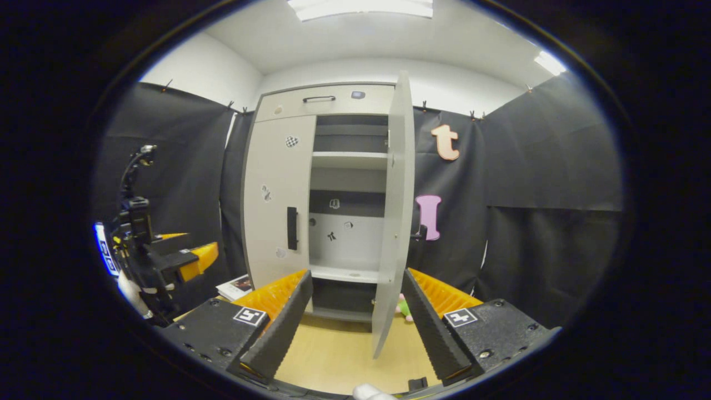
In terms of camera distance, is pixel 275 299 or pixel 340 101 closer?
pixel 275 299

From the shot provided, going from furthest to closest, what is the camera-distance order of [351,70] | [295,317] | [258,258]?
[351,70]
[258,258]
[295,317]

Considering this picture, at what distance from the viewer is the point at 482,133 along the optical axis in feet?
1.640

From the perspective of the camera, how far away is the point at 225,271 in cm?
51.9

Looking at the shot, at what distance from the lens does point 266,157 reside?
259 mm

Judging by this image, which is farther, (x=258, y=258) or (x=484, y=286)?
(x=484, y=286)

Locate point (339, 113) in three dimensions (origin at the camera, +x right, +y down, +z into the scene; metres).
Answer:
(-0.030, -0.180, 0.272)

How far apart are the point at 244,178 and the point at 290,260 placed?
0.177m

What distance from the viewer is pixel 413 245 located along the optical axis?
0.520m

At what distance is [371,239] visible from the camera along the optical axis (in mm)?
445

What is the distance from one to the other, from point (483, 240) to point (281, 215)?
0.608 metres

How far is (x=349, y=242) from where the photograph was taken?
0.449 metres

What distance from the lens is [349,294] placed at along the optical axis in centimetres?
37.9

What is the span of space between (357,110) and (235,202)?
1.820ft

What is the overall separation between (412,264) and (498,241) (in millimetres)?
308

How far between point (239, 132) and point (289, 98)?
401 mm

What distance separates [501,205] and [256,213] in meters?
0.650

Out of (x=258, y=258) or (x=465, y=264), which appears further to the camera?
(x=465, y=264)

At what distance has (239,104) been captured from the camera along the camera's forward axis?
1.862 feet

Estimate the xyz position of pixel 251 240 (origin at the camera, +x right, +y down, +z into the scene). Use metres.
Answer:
(-0.180, 0.070, 0.263)

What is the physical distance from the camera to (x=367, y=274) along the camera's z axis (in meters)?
0.319

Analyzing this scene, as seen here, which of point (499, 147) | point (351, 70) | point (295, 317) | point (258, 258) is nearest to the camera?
point (295, 317)

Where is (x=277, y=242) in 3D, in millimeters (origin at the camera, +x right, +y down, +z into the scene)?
(-128, 70, 263)
